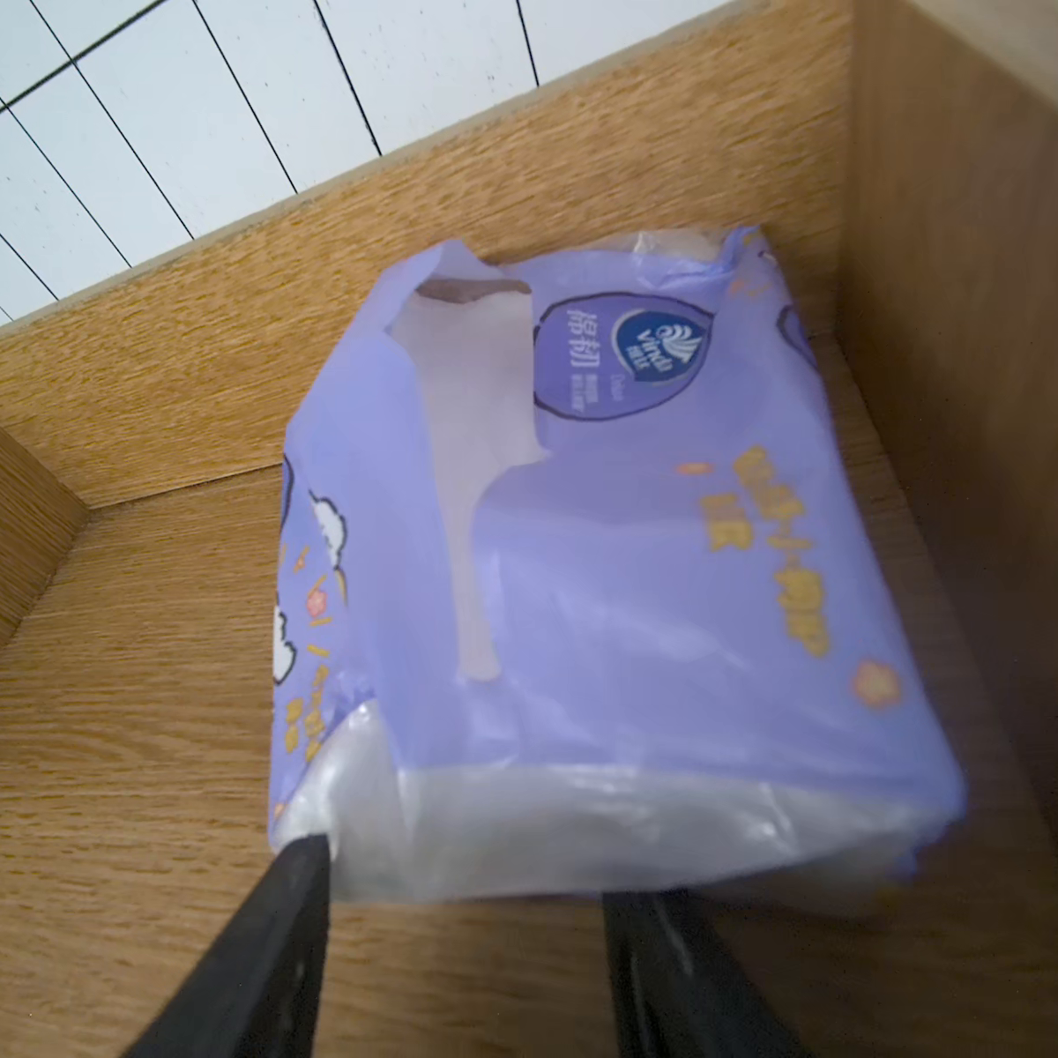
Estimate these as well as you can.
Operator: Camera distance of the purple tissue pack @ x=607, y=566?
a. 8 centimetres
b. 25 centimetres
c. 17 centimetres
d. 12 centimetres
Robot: a
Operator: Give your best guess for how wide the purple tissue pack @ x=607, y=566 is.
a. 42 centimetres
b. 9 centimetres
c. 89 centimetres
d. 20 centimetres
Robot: b
